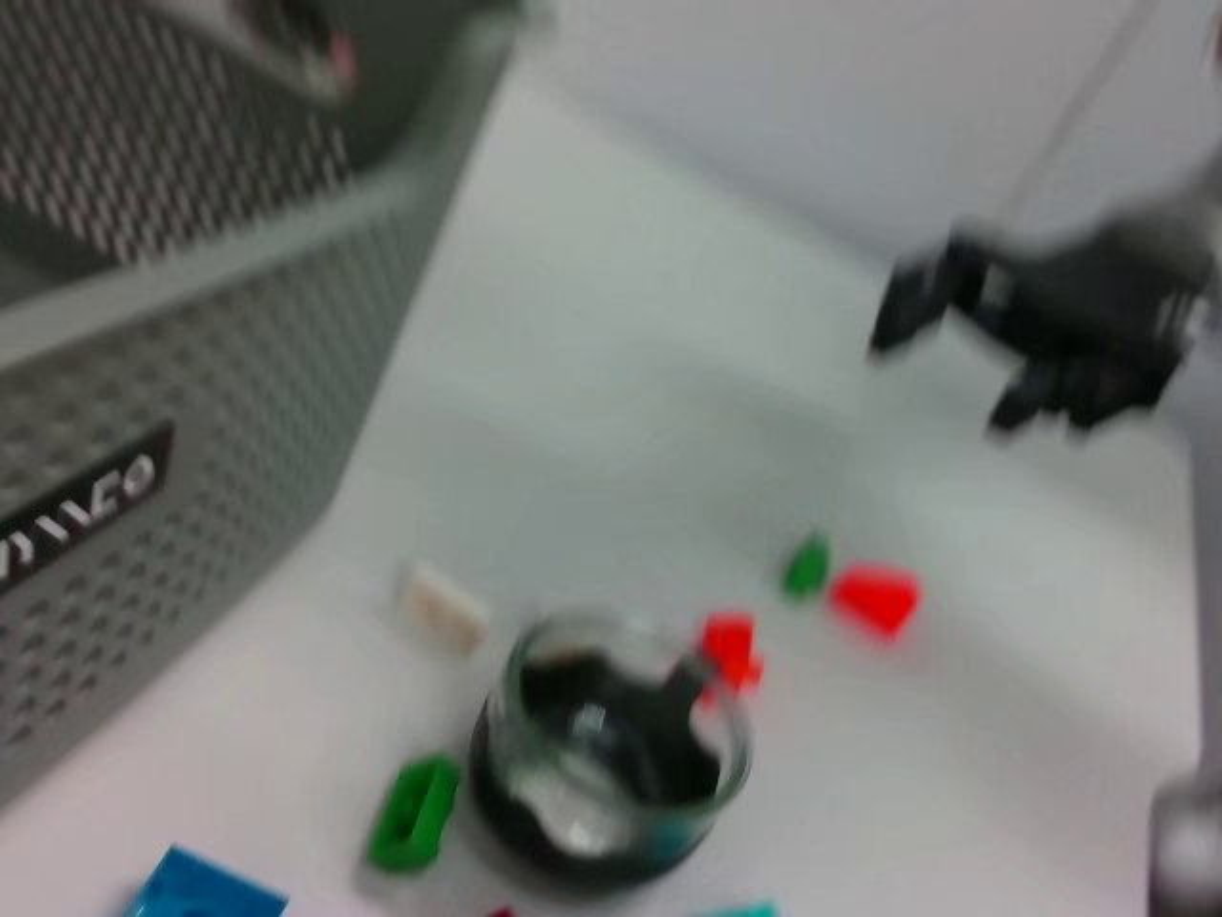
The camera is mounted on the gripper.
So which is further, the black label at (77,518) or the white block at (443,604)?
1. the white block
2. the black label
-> 1.
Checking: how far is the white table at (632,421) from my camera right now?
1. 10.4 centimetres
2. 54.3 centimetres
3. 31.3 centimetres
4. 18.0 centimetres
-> 2.
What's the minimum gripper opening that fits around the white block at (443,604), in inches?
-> 0.7 inches.
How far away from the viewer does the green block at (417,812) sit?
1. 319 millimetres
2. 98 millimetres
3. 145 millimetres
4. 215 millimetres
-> 1.
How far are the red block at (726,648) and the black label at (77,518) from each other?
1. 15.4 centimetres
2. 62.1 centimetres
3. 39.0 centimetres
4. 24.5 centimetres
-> 4.
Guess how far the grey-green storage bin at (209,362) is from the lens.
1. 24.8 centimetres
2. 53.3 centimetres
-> 1.
